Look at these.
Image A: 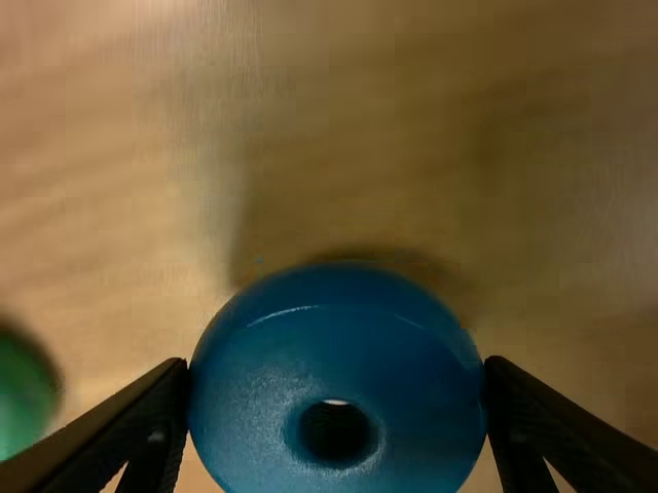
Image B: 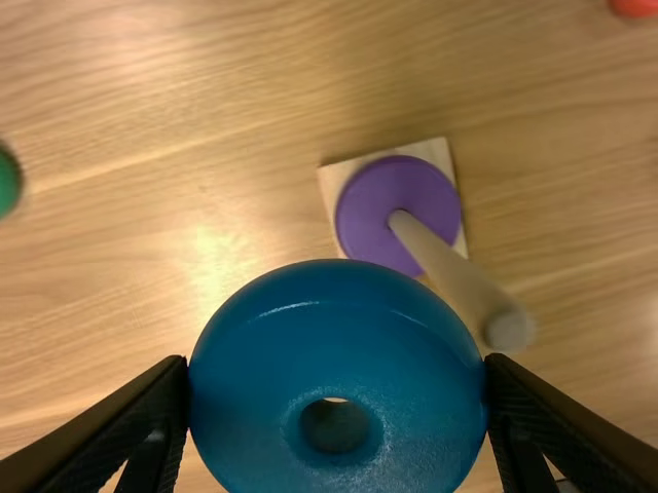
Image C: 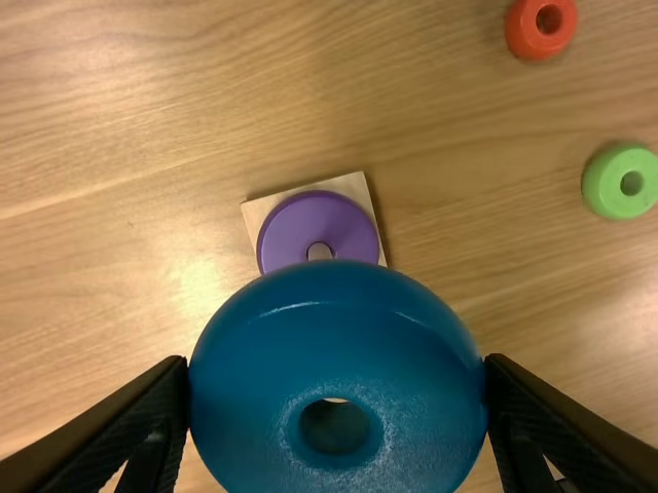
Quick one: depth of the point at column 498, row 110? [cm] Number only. 27.8
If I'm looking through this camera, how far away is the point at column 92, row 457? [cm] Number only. 5.7
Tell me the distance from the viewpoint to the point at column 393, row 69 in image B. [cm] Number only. 25.6
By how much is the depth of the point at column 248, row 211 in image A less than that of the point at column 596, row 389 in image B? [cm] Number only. 21.7
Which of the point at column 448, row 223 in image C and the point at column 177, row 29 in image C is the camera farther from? point at column 448, row 223 in image C
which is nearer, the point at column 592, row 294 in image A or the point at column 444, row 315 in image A point at column 444, row 315 in image A
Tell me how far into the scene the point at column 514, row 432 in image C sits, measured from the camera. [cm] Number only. 6.6
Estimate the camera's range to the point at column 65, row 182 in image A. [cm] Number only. 10.1
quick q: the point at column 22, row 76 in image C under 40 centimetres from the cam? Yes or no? Yes
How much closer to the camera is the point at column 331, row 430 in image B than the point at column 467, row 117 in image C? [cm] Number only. 18.9
